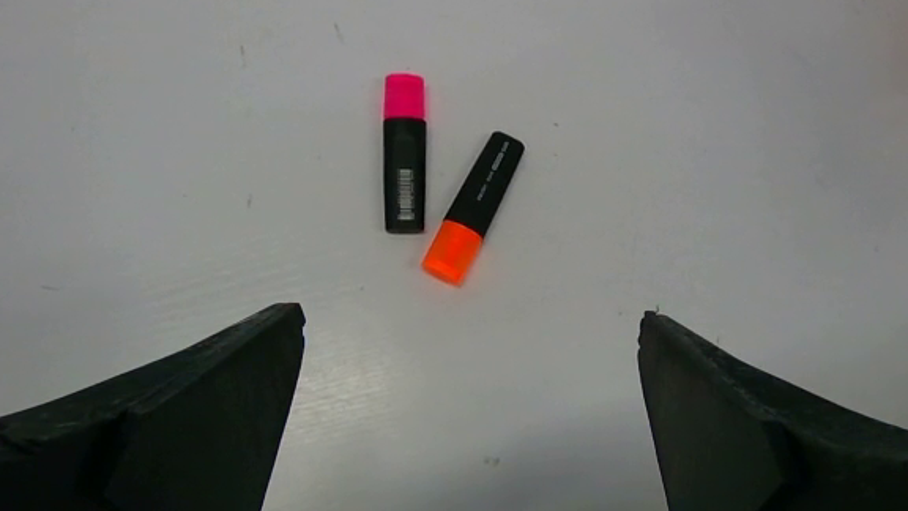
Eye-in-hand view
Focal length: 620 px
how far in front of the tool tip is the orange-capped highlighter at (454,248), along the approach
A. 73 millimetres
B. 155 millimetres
B
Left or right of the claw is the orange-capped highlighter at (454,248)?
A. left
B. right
A
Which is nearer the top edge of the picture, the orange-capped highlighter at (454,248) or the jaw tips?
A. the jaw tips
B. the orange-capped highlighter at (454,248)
B
